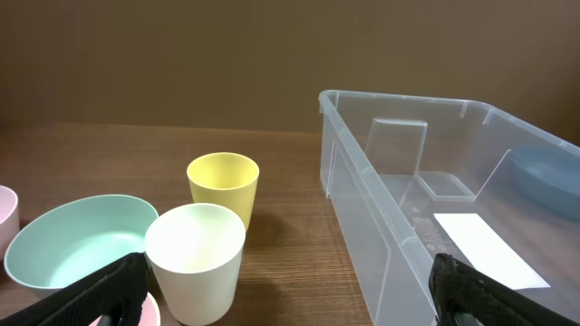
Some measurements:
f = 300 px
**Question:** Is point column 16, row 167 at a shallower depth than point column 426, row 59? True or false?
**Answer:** True.

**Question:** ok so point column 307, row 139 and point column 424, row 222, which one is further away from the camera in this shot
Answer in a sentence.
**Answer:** Point column 307, row 139 is more distant.

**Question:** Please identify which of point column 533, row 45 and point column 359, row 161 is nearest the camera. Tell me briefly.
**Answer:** Point column 359, row 161, by the look of it.

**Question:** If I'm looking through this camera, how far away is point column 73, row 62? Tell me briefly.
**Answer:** Roughly 52.4 centimetres from the viewpoint.

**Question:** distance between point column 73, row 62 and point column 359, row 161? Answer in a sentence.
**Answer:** I get 55.2 centimetres.

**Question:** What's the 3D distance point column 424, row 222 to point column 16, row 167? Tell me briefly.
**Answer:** Close to 59.2 centimetres.

